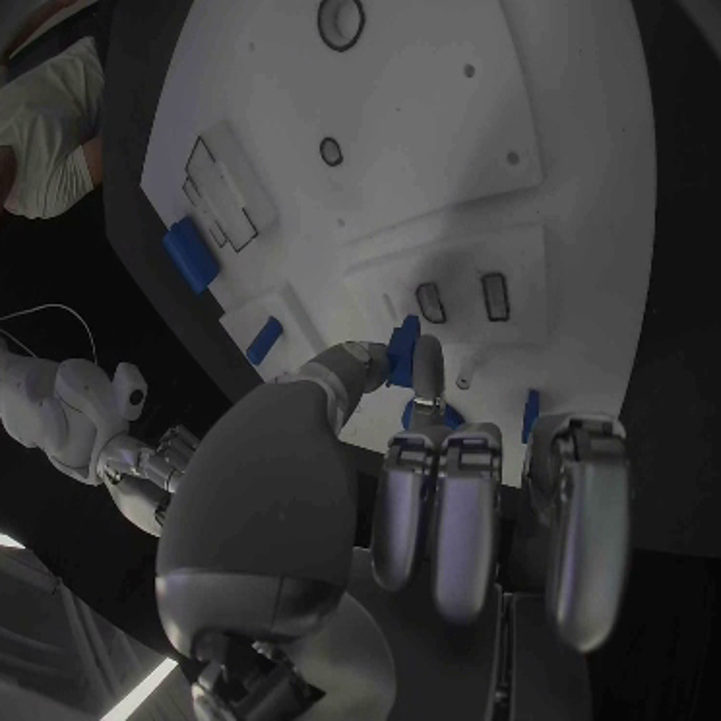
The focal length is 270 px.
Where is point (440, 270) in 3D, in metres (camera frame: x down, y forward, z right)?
(-0.038, 0.130, 0.041)

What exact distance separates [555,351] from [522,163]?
0.085m

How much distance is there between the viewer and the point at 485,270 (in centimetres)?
11.7

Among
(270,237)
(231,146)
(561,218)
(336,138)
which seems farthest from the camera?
(270,237)

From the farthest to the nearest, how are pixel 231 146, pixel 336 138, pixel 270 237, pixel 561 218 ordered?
pixel 270 237 > pixel 231 146 > pixel 336 138 > pixel 561 218

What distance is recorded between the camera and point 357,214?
0.135 meters

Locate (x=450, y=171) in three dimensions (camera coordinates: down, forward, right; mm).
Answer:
(-65, 98, 37)

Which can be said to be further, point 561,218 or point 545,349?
point 545,349

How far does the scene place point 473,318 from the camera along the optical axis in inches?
5.35

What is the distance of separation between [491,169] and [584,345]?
8.9cm

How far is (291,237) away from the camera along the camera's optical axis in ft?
0.580

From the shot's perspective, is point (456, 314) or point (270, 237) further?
point (270, 237)

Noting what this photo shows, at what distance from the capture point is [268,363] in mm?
296

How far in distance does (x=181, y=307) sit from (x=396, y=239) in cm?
40.9

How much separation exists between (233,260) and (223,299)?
7.0 cm

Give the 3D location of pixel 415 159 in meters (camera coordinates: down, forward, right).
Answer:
(-0.070, 0.103, 0.023)

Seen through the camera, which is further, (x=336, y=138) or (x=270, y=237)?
(x=270, y=237)

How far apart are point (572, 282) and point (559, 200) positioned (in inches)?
1.29

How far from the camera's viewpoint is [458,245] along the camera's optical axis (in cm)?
11.8

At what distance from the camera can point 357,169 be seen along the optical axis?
0.118 metres

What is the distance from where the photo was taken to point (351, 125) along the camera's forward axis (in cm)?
10.5

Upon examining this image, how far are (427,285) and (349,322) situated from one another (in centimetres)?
7.8

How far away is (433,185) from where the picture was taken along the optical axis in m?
0.106
